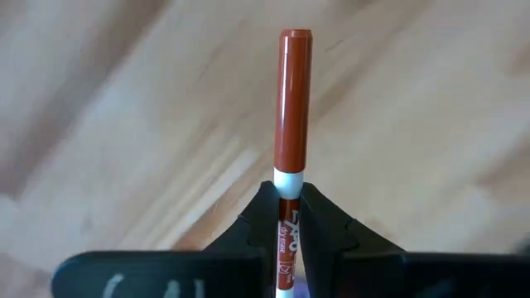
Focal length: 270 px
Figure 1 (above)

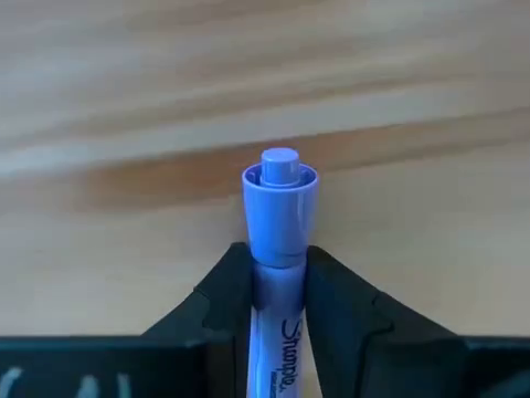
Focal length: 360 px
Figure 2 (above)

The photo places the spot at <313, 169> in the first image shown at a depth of 17.2 cm.
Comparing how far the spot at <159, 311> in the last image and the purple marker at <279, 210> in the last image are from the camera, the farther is the spot at <159, 311> in the last image.
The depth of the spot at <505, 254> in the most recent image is 11.3 cm.
